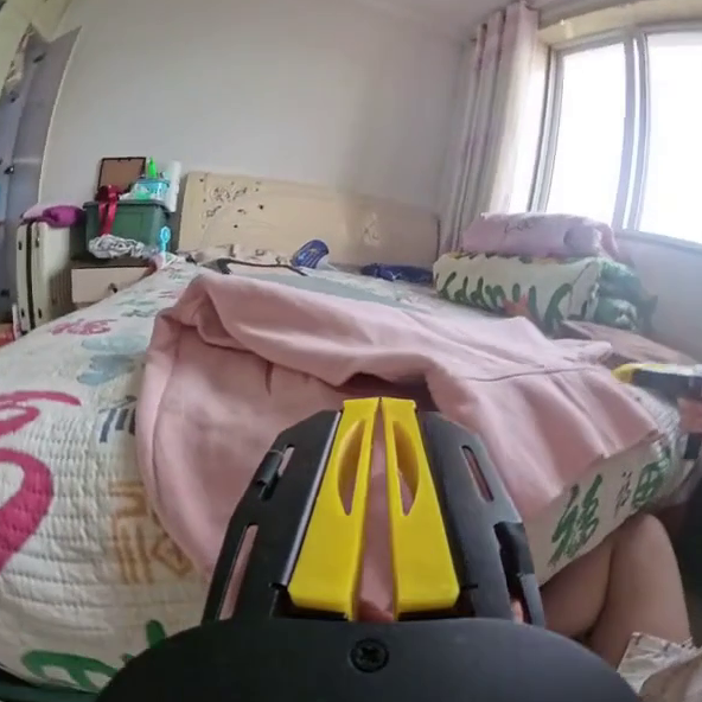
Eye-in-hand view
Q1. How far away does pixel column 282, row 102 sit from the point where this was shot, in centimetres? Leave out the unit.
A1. 236.3

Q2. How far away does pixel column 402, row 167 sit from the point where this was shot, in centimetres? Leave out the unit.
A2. 283.1

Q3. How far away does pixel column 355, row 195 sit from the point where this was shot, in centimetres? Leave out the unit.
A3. 274.8

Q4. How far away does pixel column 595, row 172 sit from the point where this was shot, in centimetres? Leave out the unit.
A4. 180.0

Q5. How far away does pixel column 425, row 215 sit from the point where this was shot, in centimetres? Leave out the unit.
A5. 301.7

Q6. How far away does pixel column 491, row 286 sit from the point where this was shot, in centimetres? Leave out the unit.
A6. 148.2

